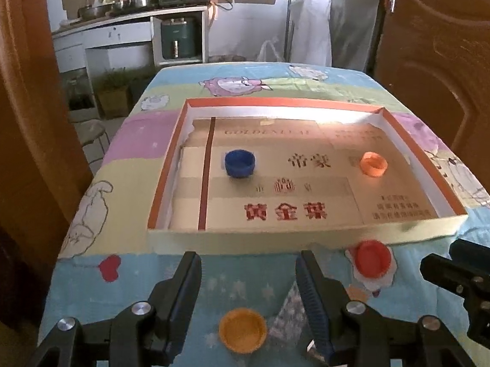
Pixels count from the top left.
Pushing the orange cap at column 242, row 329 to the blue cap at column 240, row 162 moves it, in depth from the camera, farther
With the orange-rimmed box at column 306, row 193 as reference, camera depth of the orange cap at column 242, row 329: closer.
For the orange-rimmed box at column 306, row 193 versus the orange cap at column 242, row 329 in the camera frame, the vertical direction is up.
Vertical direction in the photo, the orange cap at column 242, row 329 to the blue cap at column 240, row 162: up.
